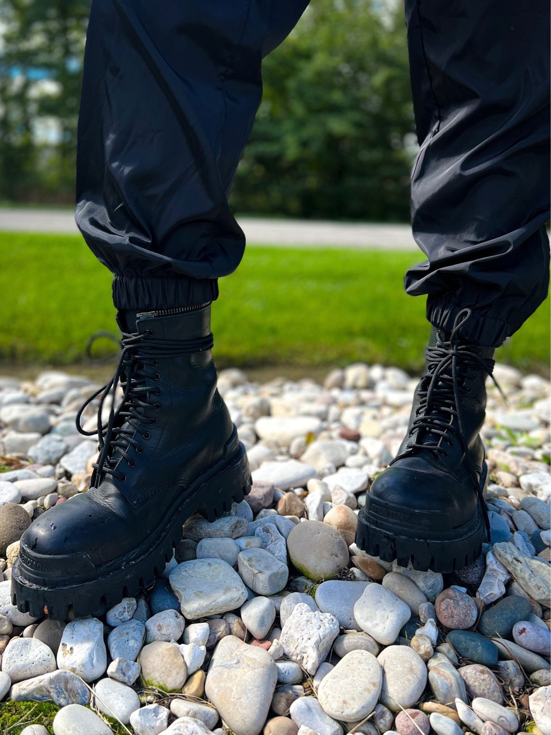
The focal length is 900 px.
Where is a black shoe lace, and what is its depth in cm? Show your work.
Pixel: (448, 399)
Endpoints: (464, 309), (488, 538)
Size in pixels = sqrt((488 - 464)^2 + (538 - 309)^2) = 230 px
Actual size: about 22.6 cm
Distance from the camera = focal length * actual size / size in pixels = 900 * 22.6 / 230 = 88.4 cm
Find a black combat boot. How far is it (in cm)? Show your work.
Pixel: (140, 476)
Endpoints: (62, 617), (208, 307)
Size in pixels = sqrt((208 - 62)^2 + (617 - 307)^2) = 343 px
Actual size: about 32.1 cm
Distance from the camera = focal length * actual size / size in pixels = 900 * 32.1 / 343 = 84.2 cm
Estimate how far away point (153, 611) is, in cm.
83.4
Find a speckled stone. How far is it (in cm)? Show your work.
Pixel: (455, 609)
Endpoints: (438, 595), (474, 623)
Size in pixels = sqrt((474 - 438)^2 + (623 - 595)^2) = 46 px
Actual size: about 4.2 cm
Distance from the camera = focal length * actual size / size in pixels = 900 * 4.2 / 46 = 82.2 cm
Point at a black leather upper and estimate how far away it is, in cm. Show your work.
Pixel: (160, 456)
Endpoints: (83, 553), (208, 307)
Size in pixels = sqrt((208 - 83)^2 + (553 - 307)^2) = 276 px
Actual size: about 26.0 cm
Distance from the camera = focal length * actual size / size in pixels = 900 * 26.0 / 276 = 84.8 cm
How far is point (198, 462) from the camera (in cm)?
88.3
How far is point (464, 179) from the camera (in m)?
0.848
